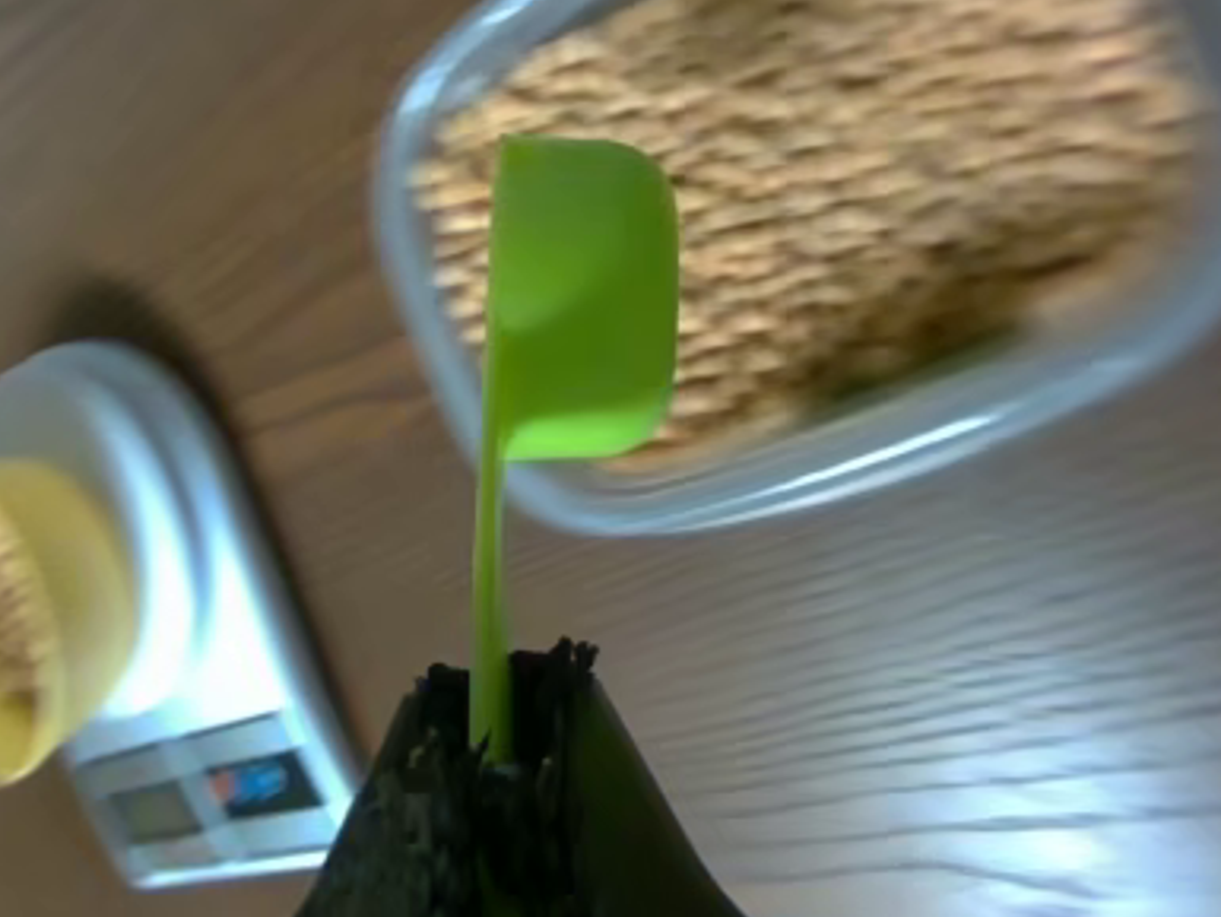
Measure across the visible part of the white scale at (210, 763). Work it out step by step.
Actual size ≈ 21.6 cm
Opposite edges: (46, 354), (256, 875)
Size in the image = √((256 - 46)² + (875 - 354)²) = 562 px
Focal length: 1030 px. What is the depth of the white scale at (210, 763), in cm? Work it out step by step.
Depth = focal length · actual size / size in the image = 1030 · 21.6 / 562 = 39.6 cm
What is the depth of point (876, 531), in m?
0.259
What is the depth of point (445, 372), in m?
0.237
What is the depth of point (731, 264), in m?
0.218
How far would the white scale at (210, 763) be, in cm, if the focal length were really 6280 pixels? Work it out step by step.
Depth = focal length · actual size / size in the image = 6280 · 21.6 / 562 = 241.4 cm
